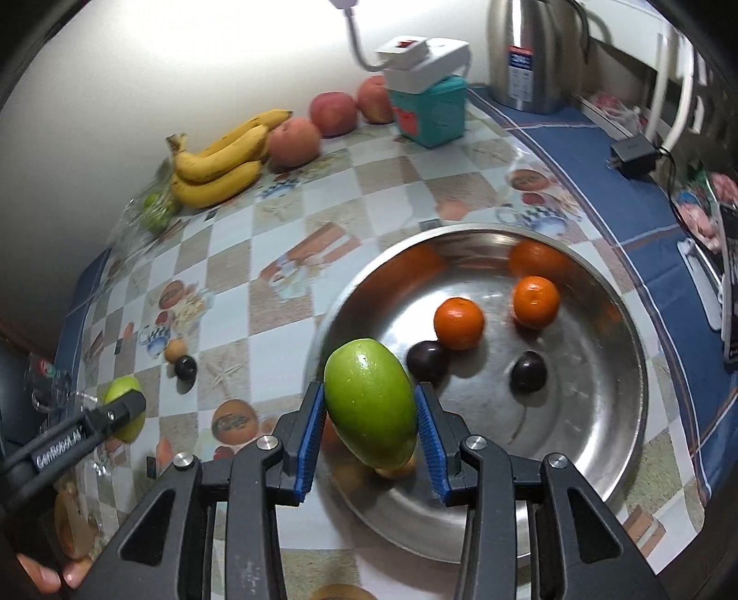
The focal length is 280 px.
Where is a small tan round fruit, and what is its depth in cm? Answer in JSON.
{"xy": [175, 351], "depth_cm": 23.6}
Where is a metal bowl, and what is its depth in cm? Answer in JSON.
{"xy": [588, 413], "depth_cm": 14.7}
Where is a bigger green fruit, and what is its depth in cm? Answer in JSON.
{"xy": [370, 403], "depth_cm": 10.0}
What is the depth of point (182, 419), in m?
0.222
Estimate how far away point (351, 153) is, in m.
0.327
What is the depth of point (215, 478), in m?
0.062
